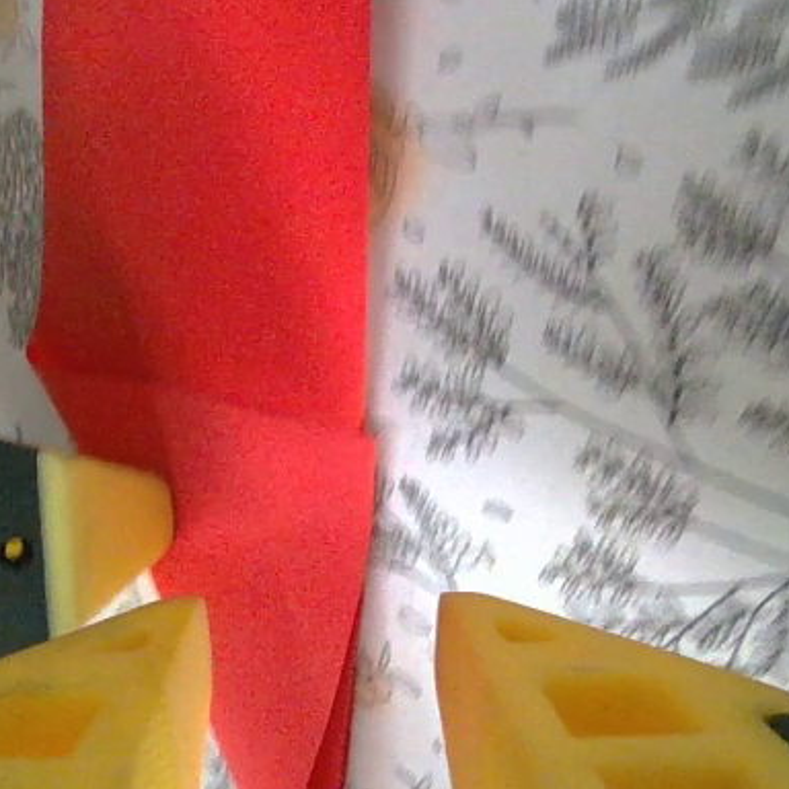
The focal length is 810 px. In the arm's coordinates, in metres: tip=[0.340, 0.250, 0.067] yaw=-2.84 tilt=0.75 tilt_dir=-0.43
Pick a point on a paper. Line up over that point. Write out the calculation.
Paper: at (216, 185)
Going straight down, the gripper lands at: (496, 543)
Offset right in the image ≈ -0.058 m
Offset up in the image ≈ 0.068 m
Image right, in the arm's axes = (cos(yaw), sin(yaw)) = (cos(-2.84), sin(-2.84)) = (-0.955, -0.297)
Image up, in the arm's axes = (-sin(yaw), cos(yaw)) = (0.297, -0.955)
Move = offset right × image right + offset up × image up = -0.058 × (-0.955, -0.297) + 0.068 × (0.297, -0.955) = (0.076, -0.048) m
New position = tip + move = (0.340, 0.250) + (0.076, -0.048) = (0.416, 0.202) m
Length of the move = √(0.076² + (-0.048)²) = 0.090 m
Lined up before the move (within 0.02 m)? 0.090 ≥ 0.02, so no
